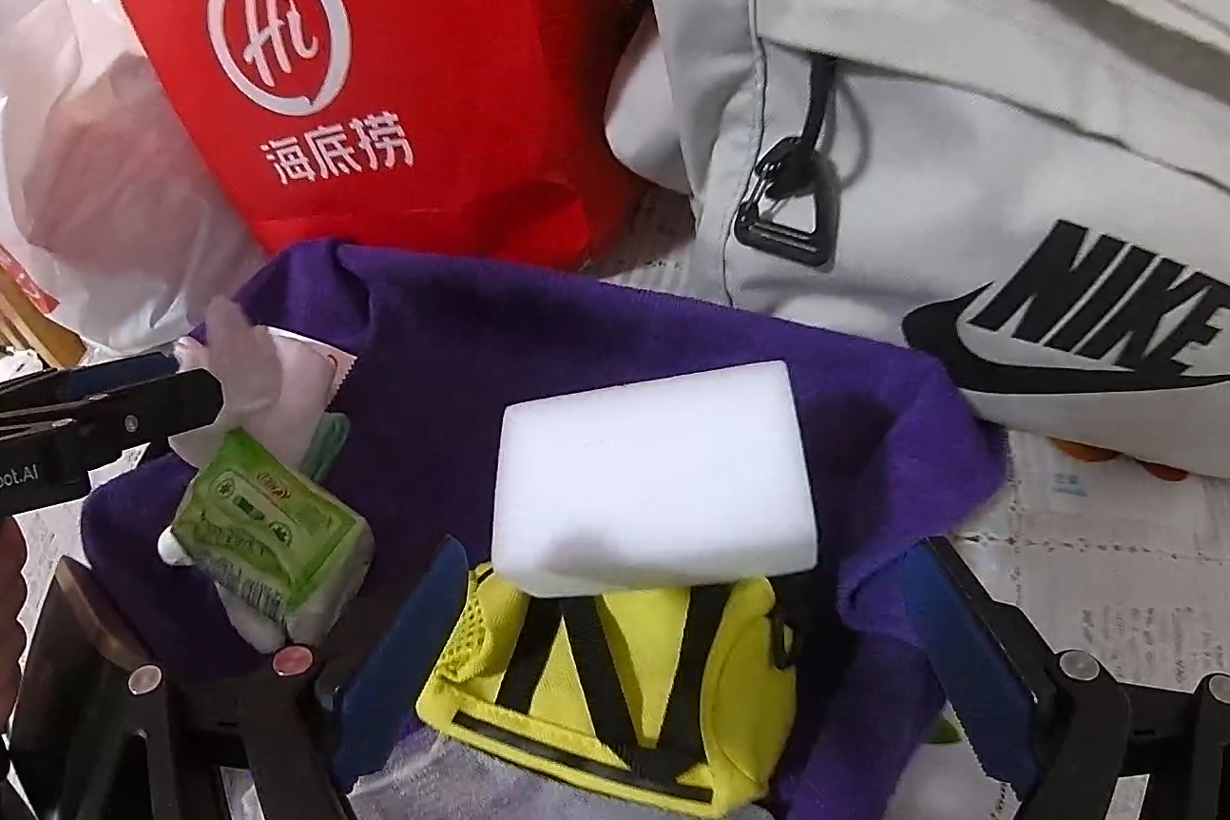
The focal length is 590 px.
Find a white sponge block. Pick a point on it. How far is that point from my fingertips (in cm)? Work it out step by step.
Where the fingertips would meet: pixel (691, 541), depth ≈ 12.9 cm
White sponge block: pixel (656, 476), depth ≈ 14.0 cm
Ahead = object depth − fingertip depth = 14.0 − 12.9 = 1.1 cm
Right of the fingertips ≈ -0.8 cm
Down from the fingertips ≈ -1.3 cm
Straight-line distance = √(ahead² + right² + down²) = √(1.1² + (-0.8)² + (-1.3)²) = 1.9 cm
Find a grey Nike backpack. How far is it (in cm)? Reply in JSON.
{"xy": [1055, 162], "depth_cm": 12.8}
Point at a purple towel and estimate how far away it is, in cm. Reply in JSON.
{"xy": [580, 323], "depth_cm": 22.7}
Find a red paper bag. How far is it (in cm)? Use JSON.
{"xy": [390, 19], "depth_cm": 16.3}
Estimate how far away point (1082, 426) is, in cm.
17.9
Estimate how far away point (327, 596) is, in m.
0.16
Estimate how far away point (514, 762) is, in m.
0.14
